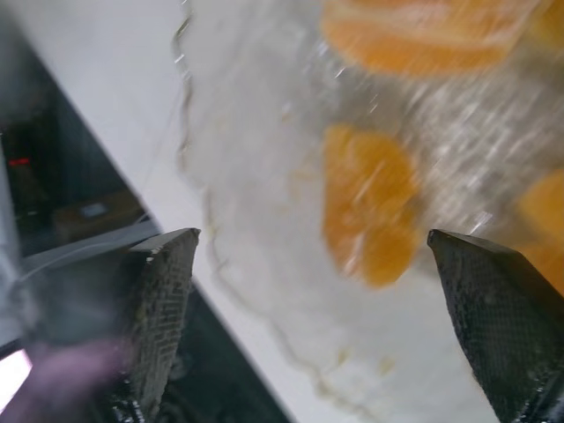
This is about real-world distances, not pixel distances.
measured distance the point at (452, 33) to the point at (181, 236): 9.7 cm.
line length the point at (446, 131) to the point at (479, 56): 2.6 cm.
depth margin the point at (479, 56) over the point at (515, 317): 3.5 cm.
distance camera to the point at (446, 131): 12.0 cm.
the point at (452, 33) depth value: 9.8 cm.
